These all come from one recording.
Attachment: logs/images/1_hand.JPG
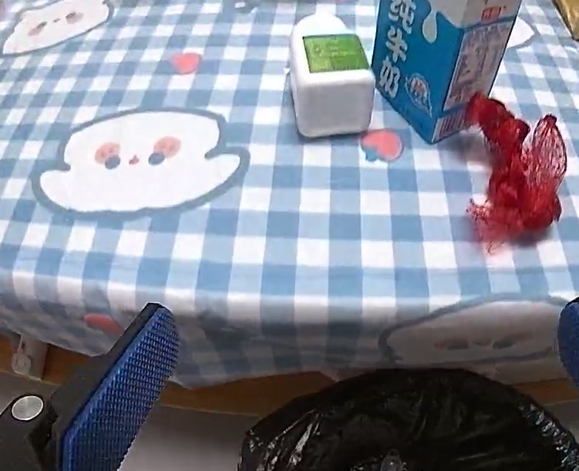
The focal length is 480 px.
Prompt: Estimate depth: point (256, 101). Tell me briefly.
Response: The distance between the lens and point (256, 101) is 27 centimeters.

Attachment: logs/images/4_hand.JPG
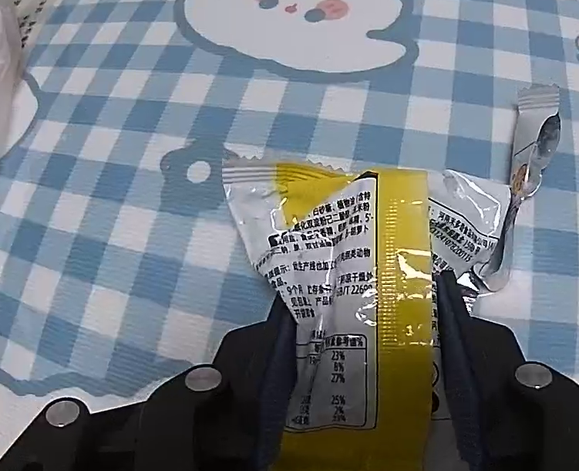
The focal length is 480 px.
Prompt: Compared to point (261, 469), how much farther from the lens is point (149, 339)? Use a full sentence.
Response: Compared with point (261, 469), point (149, 339) is farther from the lens by 6 centimeters.

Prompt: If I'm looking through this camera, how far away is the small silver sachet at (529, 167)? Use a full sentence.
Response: The small silver sachet at (529, 167) sits 14 centimeters from the camera.

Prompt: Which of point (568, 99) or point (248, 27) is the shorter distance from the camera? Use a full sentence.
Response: From the camera's viewpoint, the closer of point (568, 99) and point (248, 27) is point (568, 99).

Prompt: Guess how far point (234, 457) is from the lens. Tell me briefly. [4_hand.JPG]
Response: The distance from the camera to point (234, 457) is 7 centimeters.

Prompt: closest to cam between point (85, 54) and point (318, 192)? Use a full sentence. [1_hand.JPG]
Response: Of point (85, 54) and point (318, 192), the camera is closer to point (318, 192).

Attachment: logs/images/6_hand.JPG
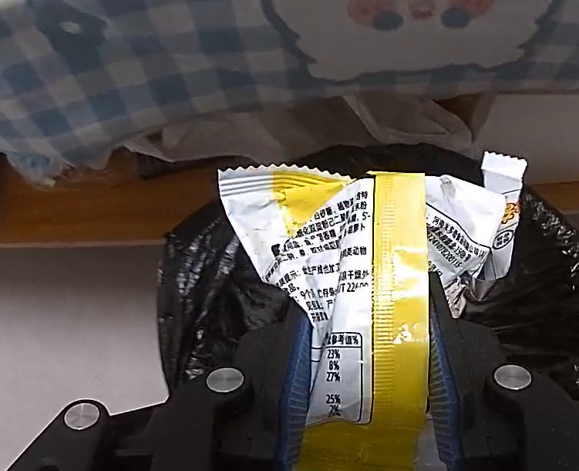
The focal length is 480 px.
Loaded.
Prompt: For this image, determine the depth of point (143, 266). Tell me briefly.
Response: Point (143, 266) sits 58 centimeters from the camera.

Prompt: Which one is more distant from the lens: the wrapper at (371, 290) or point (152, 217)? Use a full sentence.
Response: Of the wrapper at (371, 290) and point (152, 217), the more remote from the camera is point (152, 217).

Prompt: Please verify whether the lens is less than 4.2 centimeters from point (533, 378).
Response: No.

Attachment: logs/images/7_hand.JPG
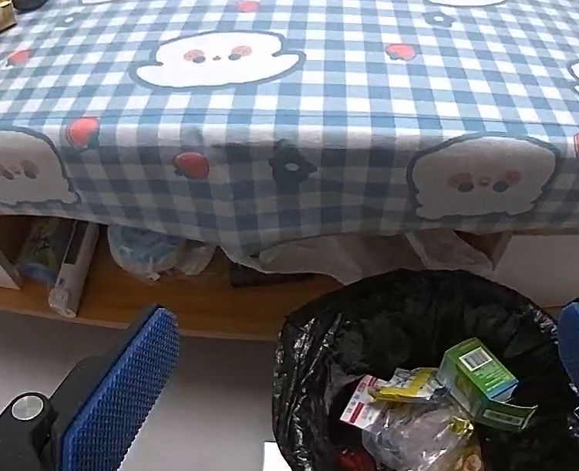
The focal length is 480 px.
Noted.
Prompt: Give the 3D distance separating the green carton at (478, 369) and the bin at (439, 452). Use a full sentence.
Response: The straight-line distance between the green carton at (478, 369) and the bin at (439, 452) is 10 centimeters.

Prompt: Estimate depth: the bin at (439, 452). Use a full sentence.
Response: The estimated depth of the bin at (439, 452) from the camera is 44 centimeters.

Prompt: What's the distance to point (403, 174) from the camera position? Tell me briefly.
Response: The z-distance from the camera to point (403, 174) is 30 centimeters.

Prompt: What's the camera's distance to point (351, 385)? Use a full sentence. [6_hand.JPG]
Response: Judging by eye, point (351, 385) is 10 centimeters from the camera.

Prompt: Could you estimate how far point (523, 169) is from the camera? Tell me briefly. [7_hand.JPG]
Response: Point (523, 169) appears at a camera distance of 28 centimeters.

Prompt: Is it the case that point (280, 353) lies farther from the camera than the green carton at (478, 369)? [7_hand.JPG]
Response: No.

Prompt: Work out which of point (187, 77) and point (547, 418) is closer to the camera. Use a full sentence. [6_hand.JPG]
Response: For point (187, 77) versus point (547, 418), closer to the camera is point (547, 418).

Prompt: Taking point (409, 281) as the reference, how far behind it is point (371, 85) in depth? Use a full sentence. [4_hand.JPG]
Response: Measured from the camera, point (371, 85) sits behind point (409, 281) by 6 centimeters.

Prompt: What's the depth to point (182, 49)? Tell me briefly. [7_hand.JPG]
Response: The depth at point (182, 49) is 34 centimeters.

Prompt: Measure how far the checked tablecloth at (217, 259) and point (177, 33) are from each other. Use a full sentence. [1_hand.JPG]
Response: The segment joining the checked tablecloth at (217, 259) and point (177, 33) has a length of 19 centimeters.

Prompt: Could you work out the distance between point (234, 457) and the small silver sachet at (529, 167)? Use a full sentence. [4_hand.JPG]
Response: The segment joining point (234, 457) and the small silver sachet at (529, 167) has a length of 12 centimeters.

